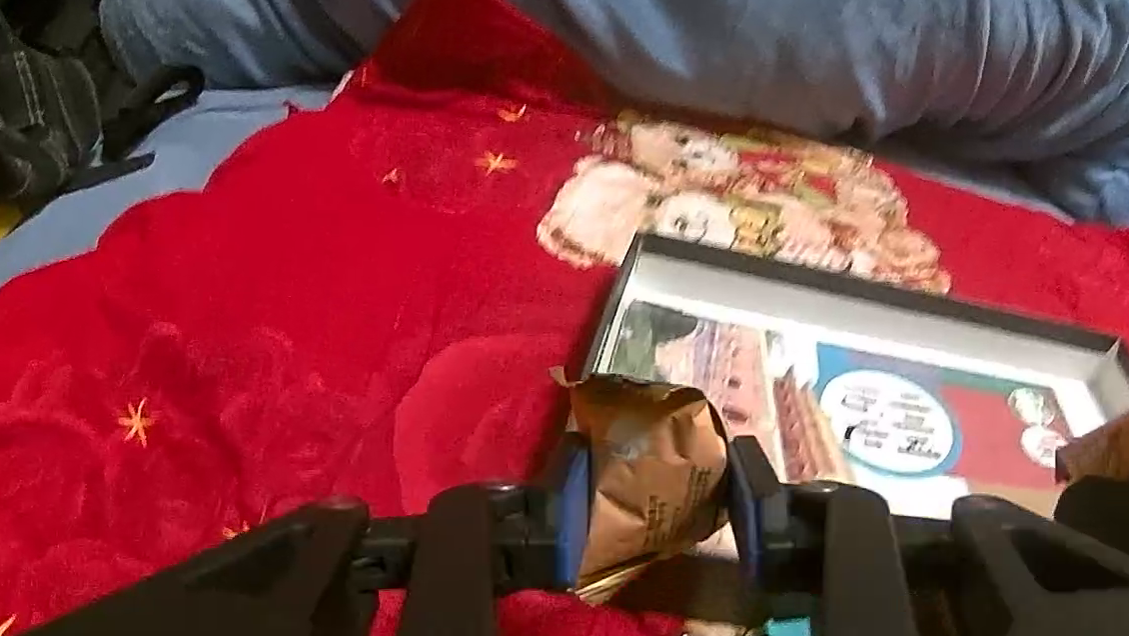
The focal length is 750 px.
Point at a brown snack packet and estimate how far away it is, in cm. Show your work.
Pixel: (657, 446)
Edges: (646, 383), (654, 557)
Size in pixels = √((654 − 646)² + (557 − 383)²) = 174 px
True size ≈ 3.3 cm
Depth = focal length × true size / size in pixels = 750 × 3.3 / 174 = 14.2 cm
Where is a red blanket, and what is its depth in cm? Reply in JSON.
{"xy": [358, 315], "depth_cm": 34.6}
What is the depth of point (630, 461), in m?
0.134
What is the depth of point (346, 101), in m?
0.571
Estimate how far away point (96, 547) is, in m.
0.194
